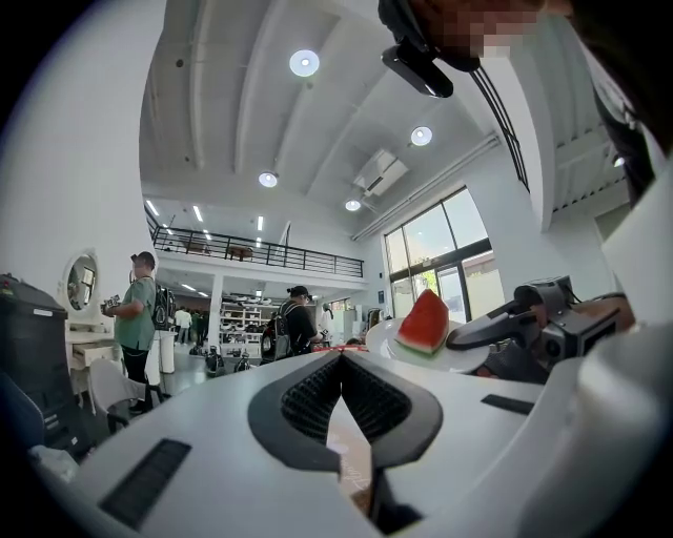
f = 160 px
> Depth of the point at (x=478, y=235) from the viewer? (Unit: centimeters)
~330.1 centimeters.
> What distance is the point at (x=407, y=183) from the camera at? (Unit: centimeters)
~484.1 centimeters.
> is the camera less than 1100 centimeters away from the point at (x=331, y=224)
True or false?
True.
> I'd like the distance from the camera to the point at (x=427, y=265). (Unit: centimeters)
~457.5 centimeters.
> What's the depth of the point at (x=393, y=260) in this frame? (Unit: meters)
~5.876 meters.
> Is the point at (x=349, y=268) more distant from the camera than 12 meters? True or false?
False.
